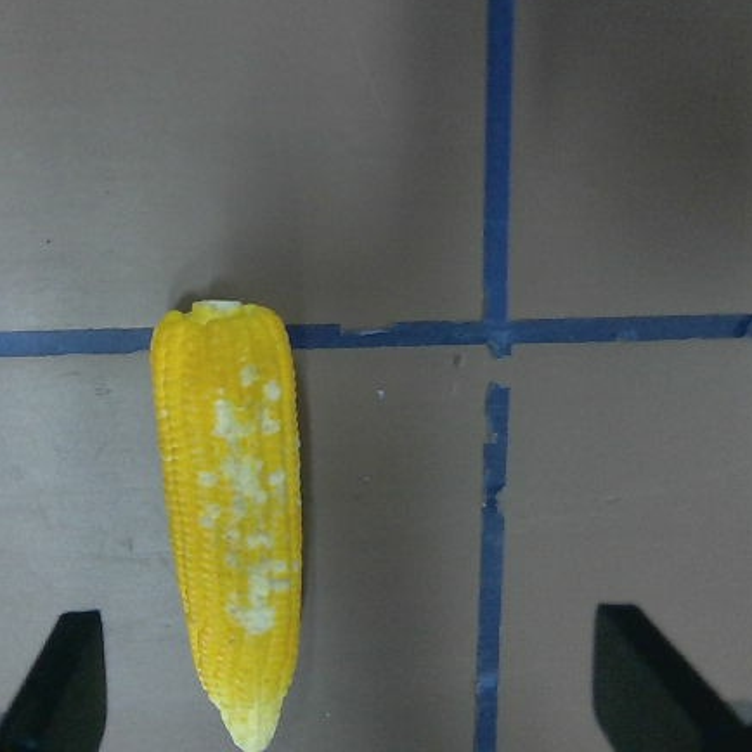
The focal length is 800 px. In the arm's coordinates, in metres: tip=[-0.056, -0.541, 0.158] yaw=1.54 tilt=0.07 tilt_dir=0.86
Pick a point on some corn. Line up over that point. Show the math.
Corn: pixel (224, 371)
Where the gripper would land: (297, 444)
Offset right in the image ≈ -0.025 m
Offset up in the image ≈ 0.029 m
Image right, in the arm's axes = (cos(yaw), sin(yaw)) = (cos(1.54), sin(1.54)) = (0.031, 1.000)
Image up, in the arm's axes = (-sin(yaw), cos(yaw)) = (-1.000, 0.031)
Move = offset right × image right + offset up × image up = -0.025 × (0.031, 1.000) + 0.029 × (-1.000, 0.031) = (-0.030, -0.024) m
Target = tip + move = (-0.056, -0.541) + (-0.030, -0.024) = (-0.086, -0.565) m
Length of the move = √((-0.030)² + (-0.024)²) = 0.038 m
Lined up before the move (within 0.02 m)? 0.038 ≥ 0.02, so no
